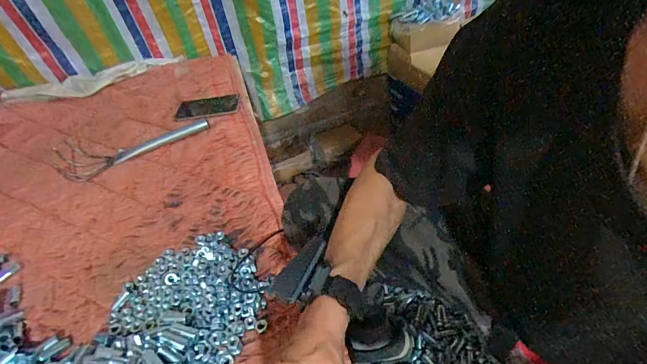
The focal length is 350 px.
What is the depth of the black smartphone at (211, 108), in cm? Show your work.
Opposite edges: (176, 111), (239, 102)
Actual size parallel to the image plane ≈ 15.5 cm
Apparent size = √((239 − 176)² + (111 − 102)²) = 64 px
Distance = focal length × actual size / apparent size = 350 × 15.5 / 64 = 84.8 cm
